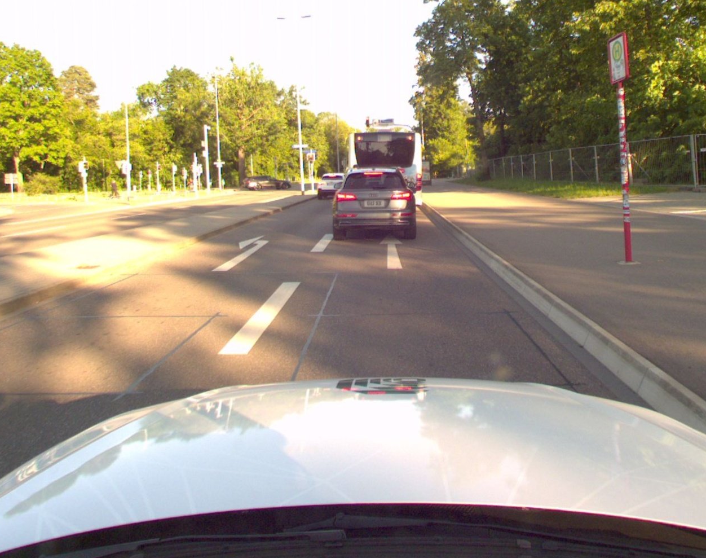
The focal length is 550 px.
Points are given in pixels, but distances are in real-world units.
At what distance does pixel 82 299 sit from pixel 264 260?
11.0 ft

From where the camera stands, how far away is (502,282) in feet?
24.3

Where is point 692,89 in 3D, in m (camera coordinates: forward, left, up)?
(20.40, -13.67, 7.41)

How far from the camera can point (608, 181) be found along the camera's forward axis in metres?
26.2

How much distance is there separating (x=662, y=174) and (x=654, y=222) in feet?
39.9

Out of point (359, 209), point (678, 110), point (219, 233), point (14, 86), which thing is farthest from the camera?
point (14, 86)

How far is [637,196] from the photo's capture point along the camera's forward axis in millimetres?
18070

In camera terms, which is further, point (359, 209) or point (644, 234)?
point (359, 209)

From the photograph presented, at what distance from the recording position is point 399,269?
8.66 meters

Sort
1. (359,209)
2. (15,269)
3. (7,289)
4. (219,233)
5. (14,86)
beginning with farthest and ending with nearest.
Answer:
1. (14,86)
2. (219,233)
3. (359,209)
4. (15,269)
5. (7,289)

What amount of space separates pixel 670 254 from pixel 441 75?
3752 centimetres

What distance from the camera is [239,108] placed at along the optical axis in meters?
72.5

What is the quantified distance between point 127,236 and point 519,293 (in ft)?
30.8

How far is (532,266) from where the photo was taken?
743cm

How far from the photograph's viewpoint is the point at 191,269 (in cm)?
907

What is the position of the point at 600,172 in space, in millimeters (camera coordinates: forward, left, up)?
(27244, -12816, 5386)

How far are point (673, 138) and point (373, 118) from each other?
23.7 m

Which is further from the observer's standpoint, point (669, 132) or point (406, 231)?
point (669, 132)

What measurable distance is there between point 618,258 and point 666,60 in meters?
21.1

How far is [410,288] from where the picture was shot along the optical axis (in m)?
7.30

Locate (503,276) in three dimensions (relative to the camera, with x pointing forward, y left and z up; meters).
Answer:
(7.79, -2.15, 0.06)

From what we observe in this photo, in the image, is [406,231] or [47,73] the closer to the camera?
[406,231]

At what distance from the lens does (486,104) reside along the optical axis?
52.6 meters
